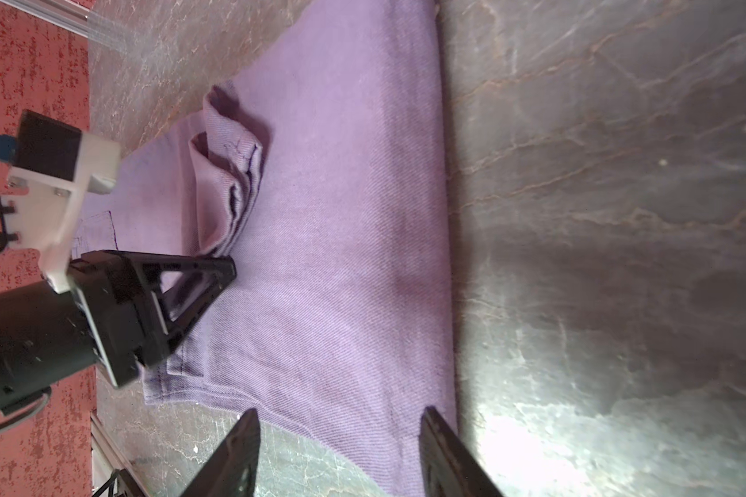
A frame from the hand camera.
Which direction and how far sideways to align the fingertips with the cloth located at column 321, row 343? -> 0.9 centimetres left, more or less.
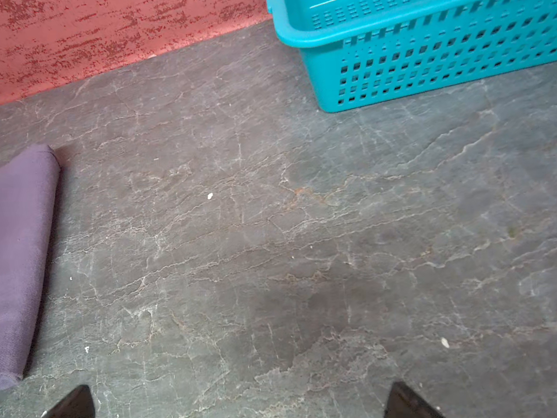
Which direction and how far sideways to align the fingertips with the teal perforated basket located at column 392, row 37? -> 12.3 centimetres right, more or less.
